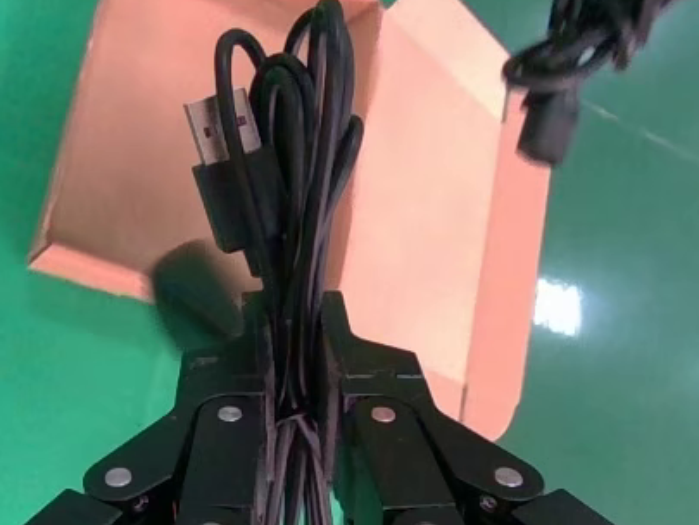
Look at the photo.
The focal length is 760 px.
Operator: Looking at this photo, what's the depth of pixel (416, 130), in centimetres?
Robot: Approximately 57.0 centimetres.
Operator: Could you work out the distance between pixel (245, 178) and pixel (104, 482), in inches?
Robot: Just about 2.5 inches.
